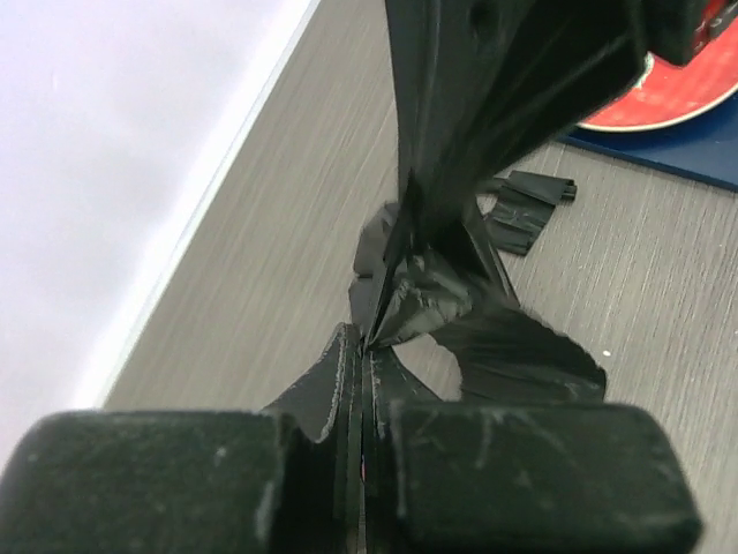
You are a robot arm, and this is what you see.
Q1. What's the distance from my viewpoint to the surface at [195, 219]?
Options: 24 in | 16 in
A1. 24 in

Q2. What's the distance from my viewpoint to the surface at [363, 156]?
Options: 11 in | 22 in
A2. 22 in

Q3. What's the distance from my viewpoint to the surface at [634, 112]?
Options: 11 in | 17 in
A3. 17 in

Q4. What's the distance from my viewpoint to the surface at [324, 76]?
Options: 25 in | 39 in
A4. 25 in

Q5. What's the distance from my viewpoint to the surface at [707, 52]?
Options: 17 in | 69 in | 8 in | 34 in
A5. 17 in

